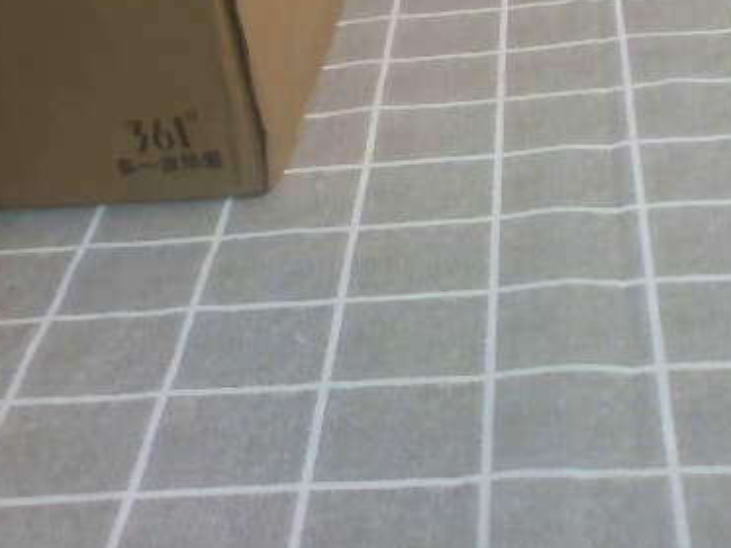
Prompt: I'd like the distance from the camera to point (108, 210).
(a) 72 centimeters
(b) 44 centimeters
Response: b

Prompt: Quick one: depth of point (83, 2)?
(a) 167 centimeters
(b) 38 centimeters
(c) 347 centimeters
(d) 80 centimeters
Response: b

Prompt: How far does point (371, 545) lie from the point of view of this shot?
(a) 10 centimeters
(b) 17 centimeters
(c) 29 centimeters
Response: c

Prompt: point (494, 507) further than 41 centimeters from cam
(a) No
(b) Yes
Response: a

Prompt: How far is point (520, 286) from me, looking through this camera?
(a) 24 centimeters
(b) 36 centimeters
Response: b

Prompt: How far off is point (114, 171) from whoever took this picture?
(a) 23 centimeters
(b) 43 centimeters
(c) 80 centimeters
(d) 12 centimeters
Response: b

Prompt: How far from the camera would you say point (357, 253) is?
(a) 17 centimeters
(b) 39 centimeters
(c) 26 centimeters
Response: b

